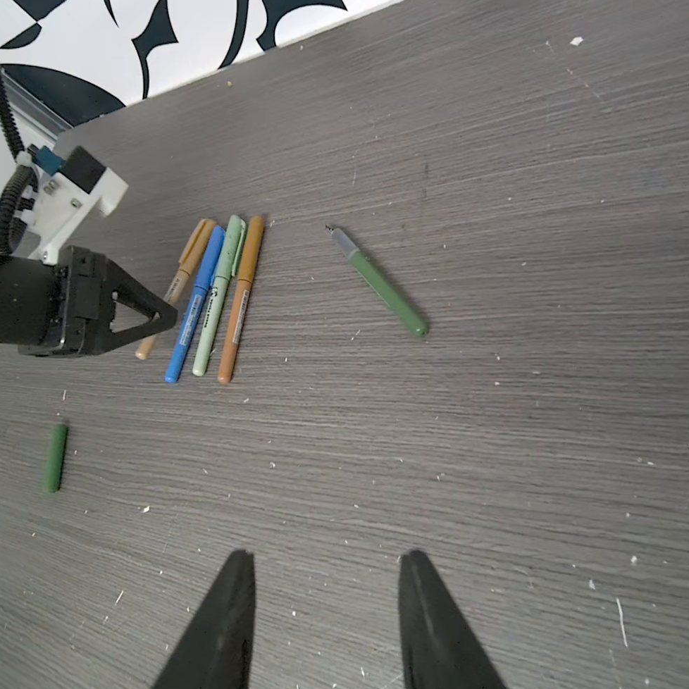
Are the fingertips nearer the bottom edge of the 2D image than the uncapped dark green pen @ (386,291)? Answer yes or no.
yes
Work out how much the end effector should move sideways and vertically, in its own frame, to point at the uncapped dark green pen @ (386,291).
right by 4.2 cm, down by 5.2 cm
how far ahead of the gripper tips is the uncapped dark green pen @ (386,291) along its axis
23.0 cm
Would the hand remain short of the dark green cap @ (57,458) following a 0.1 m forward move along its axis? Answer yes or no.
yes
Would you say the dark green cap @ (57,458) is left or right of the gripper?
left
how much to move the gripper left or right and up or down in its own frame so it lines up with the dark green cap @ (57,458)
left by 24.7 cm, down by 23.1 cm
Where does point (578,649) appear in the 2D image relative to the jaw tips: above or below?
below
